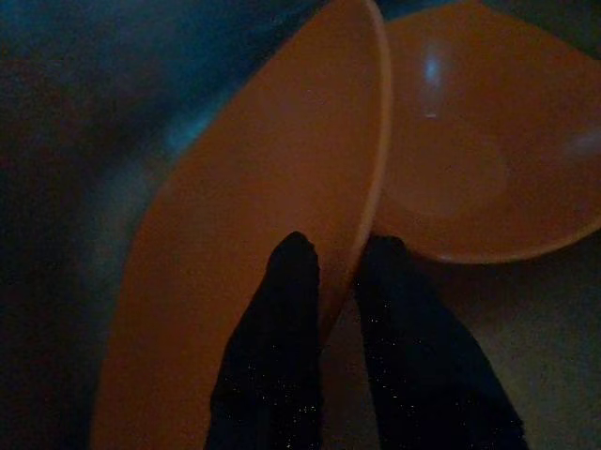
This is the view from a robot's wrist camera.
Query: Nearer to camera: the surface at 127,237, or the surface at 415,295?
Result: surface at 415,295
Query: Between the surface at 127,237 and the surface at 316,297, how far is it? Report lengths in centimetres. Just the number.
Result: 23.6
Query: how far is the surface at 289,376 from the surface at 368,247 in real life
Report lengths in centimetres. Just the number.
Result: 3.8
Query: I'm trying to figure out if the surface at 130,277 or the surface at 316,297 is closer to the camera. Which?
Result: surface at 316,297
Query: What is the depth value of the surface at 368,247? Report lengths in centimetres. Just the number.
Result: 8.8
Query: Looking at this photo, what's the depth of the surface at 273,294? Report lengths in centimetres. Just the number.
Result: 7.3
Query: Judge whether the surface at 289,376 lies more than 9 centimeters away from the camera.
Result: No
